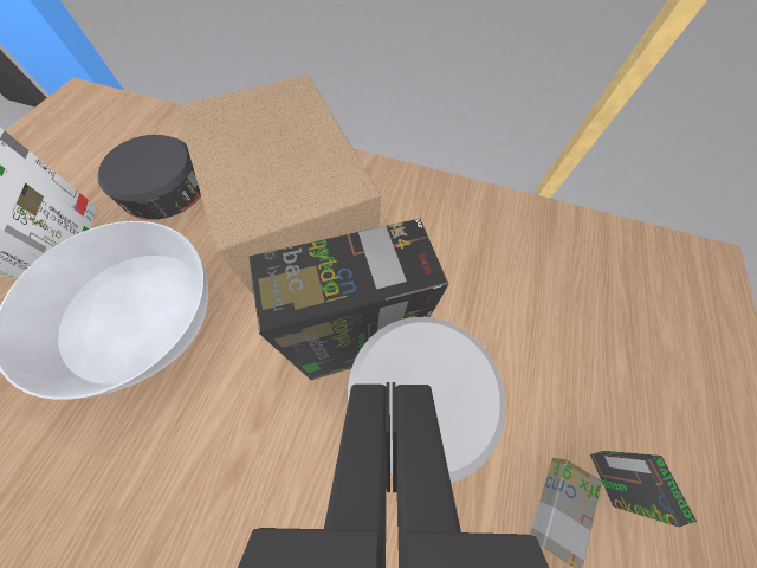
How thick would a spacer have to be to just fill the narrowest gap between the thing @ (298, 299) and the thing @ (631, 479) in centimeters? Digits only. 15
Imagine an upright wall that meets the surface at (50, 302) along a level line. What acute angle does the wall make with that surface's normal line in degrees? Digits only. 65
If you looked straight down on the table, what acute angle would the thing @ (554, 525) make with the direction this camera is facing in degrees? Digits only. 27
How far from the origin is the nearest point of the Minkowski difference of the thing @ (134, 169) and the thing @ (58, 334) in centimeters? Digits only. 3
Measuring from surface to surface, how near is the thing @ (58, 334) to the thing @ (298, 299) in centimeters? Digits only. 7
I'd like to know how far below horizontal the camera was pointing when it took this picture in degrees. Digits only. 64
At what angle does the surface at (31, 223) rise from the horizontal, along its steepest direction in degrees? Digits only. 90
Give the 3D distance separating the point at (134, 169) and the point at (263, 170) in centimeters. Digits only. 14
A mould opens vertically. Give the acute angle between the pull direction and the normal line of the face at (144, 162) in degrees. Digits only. 0
